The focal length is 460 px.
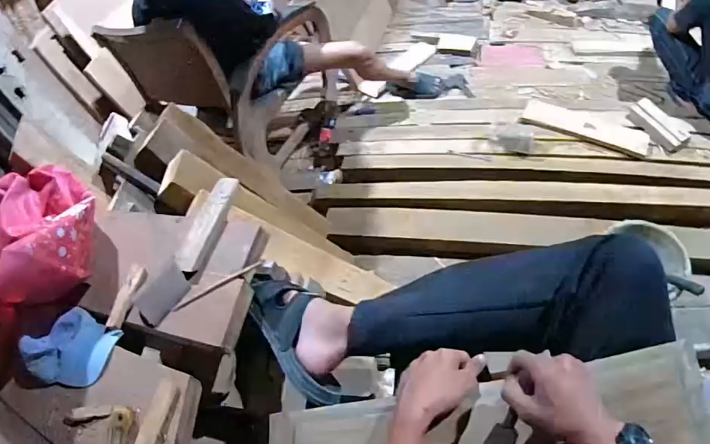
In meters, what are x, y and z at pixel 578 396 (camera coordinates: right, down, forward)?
(0.216, 0.173, 0.391)

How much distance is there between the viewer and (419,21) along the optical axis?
284.1 centimetres

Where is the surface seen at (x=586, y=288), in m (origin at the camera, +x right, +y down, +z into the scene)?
(0.288, 0.082, 0.521)

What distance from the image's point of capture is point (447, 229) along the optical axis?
4.557 feet

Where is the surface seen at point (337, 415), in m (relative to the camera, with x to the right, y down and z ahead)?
(-0.030, 0.252, 0.570)

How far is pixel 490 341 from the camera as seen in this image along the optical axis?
1.805 ft

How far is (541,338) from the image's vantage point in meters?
0.534

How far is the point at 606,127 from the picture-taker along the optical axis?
1.594m

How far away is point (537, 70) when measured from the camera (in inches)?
85.17

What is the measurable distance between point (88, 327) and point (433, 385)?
25.83 inches

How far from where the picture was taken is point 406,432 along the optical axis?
47.7cm

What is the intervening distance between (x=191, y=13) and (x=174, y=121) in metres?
0.321

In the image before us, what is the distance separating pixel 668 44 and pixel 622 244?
5.914 ft

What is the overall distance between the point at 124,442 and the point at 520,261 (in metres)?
0.626

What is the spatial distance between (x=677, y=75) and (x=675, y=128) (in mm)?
432

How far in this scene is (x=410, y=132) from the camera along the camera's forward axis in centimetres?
178.8

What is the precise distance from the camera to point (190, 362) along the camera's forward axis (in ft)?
2.392
